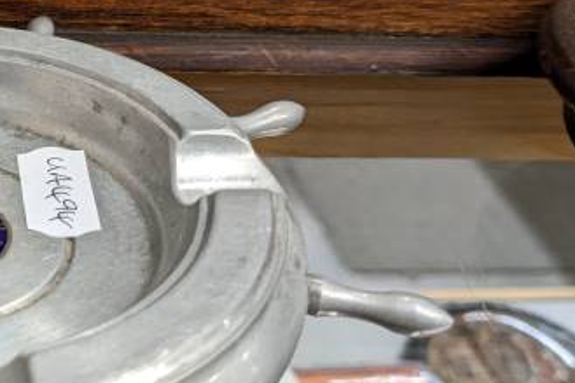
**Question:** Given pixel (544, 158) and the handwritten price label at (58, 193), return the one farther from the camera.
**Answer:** Pixel (544, 158) sits farther back.

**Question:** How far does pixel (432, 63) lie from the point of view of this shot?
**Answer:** Pixel (432, 63) sits about 40.0 cm away.

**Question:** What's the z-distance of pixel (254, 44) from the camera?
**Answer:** It's roughly 39.7 cm from the lens.

